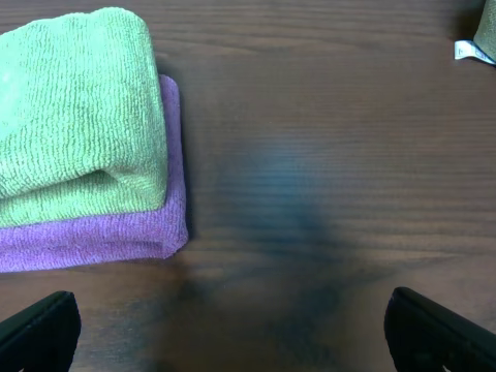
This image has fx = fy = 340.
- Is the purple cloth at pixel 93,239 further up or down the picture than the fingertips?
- The purple cloth at pixel 93,239 is further up in the picture.
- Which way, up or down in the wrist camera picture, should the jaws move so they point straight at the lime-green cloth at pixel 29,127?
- To line up on the lime-green cloth at pixel 29,127, the camera view shows the gripper should go up.
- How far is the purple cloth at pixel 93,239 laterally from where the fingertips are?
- Lining my fingers up with the purple cloth at pixel 93,239 takes a sideways move of 6.6 cm left.
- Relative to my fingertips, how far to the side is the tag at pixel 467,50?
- With respect to the gripper tips, the lateral displacement of the tag at pixel 467,50 is 20.0 cm right.
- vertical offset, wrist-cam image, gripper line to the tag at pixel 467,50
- In the wrist camera image, the vertical offset of the tag at pixel 467,50 from the gripper's pointing line is 5.3 cm up.
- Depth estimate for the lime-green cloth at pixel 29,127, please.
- From where the picture was taken, the lime-green cloth at pixel 29,127 is about 13.3 cm away.
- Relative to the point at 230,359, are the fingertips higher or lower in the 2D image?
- The fingertips are higher in the 2D image.
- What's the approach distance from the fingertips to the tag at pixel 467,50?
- The tag at pixel 467,50 lies ahead of the gripper tips, along the gripper axis, by 22.6 cm.
